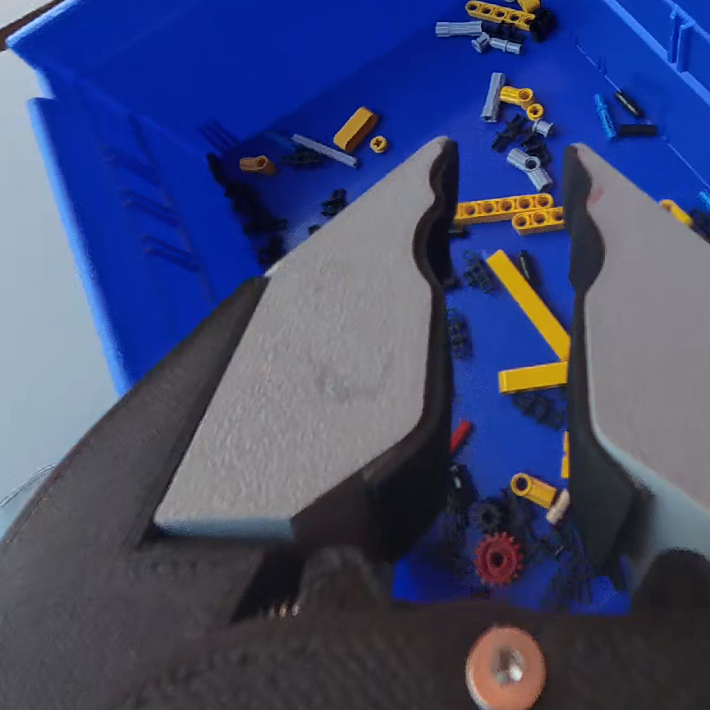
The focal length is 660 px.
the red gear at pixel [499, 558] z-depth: 0.252 metres.
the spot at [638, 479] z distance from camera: 0.067 metres.
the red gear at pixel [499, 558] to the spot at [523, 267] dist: 0.109 metres.
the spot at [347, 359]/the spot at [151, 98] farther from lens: The spot at [151, 98].
